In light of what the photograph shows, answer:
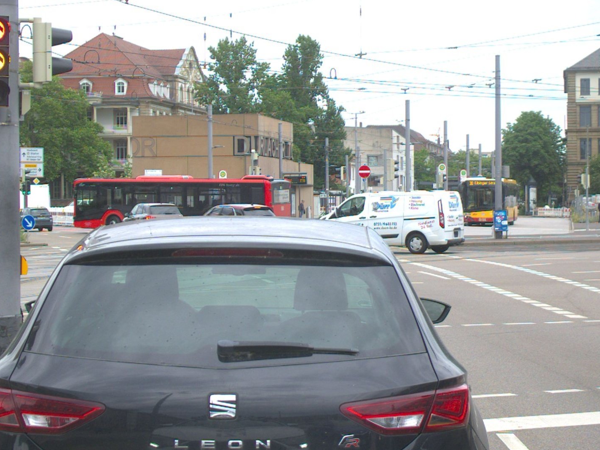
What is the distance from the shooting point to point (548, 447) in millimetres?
9259

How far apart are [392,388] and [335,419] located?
0.29 m

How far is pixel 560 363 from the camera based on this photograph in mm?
14509

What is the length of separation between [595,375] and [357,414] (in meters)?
9.67

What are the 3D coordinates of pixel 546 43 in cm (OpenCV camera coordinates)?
(618, -453, 3621)

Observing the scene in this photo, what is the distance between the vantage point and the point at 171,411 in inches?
163

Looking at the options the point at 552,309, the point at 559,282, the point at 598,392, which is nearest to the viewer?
the point at 598,392

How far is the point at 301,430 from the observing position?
4.19 metres

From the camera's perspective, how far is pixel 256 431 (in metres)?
4.19

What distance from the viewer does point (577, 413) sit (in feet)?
35.8

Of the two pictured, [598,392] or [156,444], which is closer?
[156,444]

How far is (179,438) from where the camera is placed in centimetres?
416

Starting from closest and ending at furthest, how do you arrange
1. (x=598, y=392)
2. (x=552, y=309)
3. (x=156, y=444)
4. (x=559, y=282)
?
(x=156, y=444)
(x=598, y=392)
(x=552, y=309)
(x=559, y=282)

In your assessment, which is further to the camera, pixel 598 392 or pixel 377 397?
pixel 598 392

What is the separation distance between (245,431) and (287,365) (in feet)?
0.85

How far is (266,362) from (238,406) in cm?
20

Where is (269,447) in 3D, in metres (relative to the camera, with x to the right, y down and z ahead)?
(-0.09, 0.64, 4.17)

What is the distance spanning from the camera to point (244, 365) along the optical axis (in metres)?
4.26

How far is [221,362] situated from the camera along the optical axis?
14.1ft

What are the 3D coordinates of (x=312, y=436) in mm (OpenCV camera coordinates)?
(38, 610, 4192)

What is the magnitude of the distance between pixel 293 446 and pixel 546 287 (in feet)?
76.7

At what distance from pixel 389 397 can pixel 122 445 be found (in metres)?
0.79

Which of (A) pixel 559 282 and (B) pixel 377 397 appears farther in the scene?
(A) pixel 559 282
